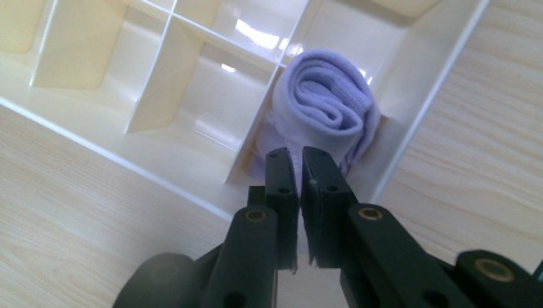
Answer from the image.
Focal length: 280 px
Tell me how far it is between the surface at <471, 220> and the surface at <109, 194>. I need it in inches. 9.8 in
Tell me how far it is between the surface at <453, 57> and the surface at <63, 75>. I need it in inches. 7.6 in
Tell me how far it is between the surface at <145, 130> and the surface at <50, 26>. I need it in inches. 2.6 in
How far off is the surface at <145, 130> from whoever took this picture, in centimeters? 15.8 cm
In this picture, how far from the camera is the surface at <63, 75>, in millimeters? 159 mm
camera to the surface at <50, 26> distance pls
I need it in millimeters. 140 mm
